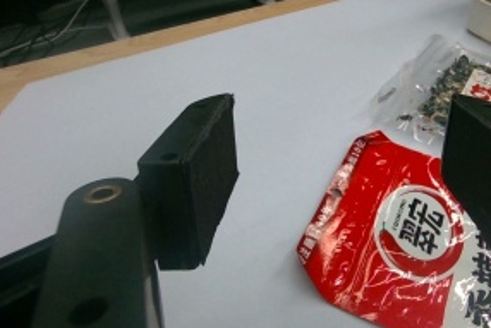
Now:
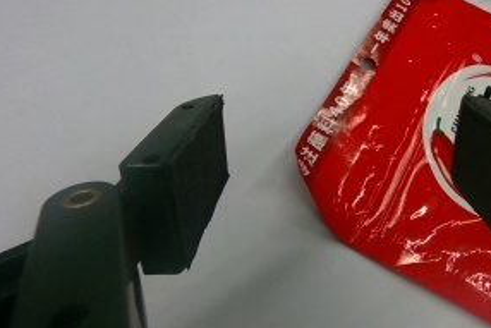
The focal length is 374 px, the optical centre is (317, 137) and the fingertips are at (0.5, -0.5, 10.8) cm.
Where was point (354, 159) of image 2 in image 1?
[333, 252]
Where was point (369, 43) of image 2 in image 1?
[337, 179]
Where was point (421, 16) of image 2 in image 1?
[368, 157]
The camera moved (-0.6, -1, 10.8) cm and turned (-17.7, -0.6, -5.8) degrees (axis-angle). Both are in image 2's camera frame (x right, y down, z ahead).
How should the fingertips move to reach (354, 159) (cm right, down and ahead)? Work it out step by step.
Match in image 1: (333, 252)
Lens distortion: small, but there's too little parallax to triangulate reliably
Depth by eye ≈ 15.2 cm
Right of the camera = (x - centre x) · depth / focal length = (354 - 317) · 15.2 / 374 = 1.5 cm
Down from the camera = (y - centre y) · depth / focal length = (159 - 137) · 15.2 / 374 = 0.9 cm
Offset = (right, down, depth) - fingertips = (1.5, 0.9, 15.2) - (0.5, -0.5, 10.8) = (1.0, 1.4, 4.4) cm
Would closing now pinch that exact spot? no
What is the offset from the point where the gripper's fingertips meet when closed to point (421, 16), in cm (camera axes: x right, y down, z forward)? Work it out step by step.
Match in image 1: (368, 157)
Lens distortion: small
With the camera's turn undone = (368, 157) rotated by (17.7, 0.6, 5.8) degrees = (377, 45)
Disparity in x = 377 - 421 = -44 px
Pixels from centre = 377 - 317 = 60 px
Depth = (focal length · move right - pixels from centre · move ahead) / disparity = (374 · (-0.6) - 60 · 10.8) / (-44) = (-224.4 - 648) / (-44) = -872.4 / (-44) = 19.8 cm
Right of the camera = (x - centre x) · depth / focal length = (421 - 317) · 19.8 / 374 = 5.5 cm
Down from the camera = (y - centre y) · depth / focal length = (16 - 137) · 19.8 / 374 = -6.4 cm
Offset = (right, down, depth) - fingertips = (5.5, -6.4, 19.8) - (0.5, -0.5, 10.8) = (5.0, -5.9, 9.0) cm
Would closing now pinch that exact spot? no
